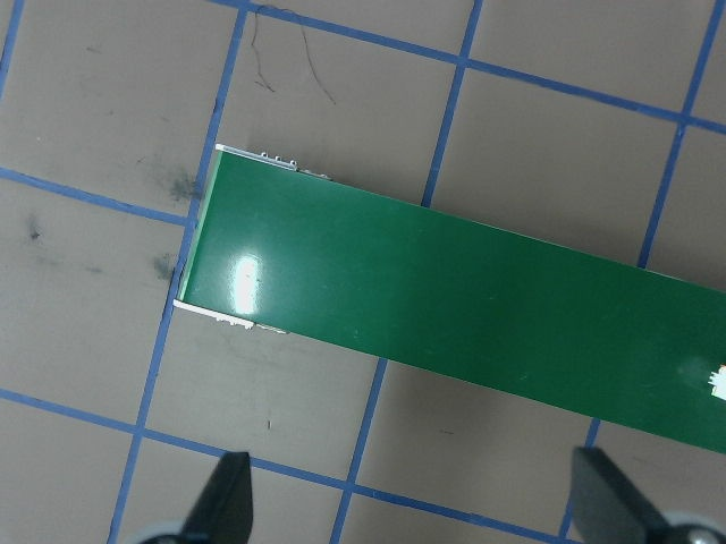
measured depth of point (103, 524) ... 583 mm
foreground pick, point (571, 380) vs point (18, 459) ... point (571, 380)
point (469, 345) observed depth ... 498 mm
point (395, 438) camera depth ... 575 mm
distance camera to point (640, 485) ... 572 mm
camera depth of point (111, 194) ... 570 mm
estimated 3D distance, point (571, 380) to point (640, 485) ... 184 mm
